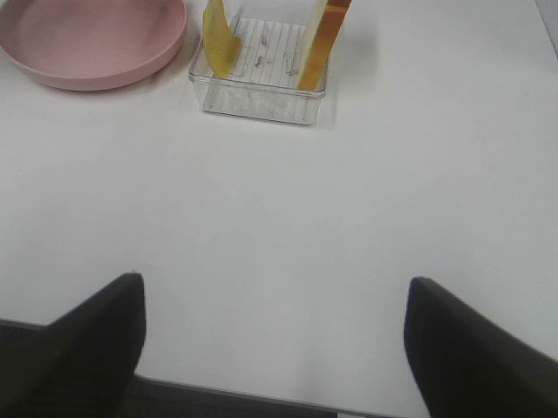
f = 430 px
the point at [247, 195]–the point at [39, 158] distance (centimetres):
19.6
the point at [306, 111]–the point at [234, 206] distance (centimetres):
12.6
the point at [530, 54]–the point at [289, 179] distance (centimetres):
34.7
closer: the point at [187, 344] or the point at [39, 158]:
point at [187, 344]
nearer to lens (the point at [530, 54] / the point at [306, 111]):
point at [306, 111]
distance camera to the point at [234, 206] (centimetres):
38.5
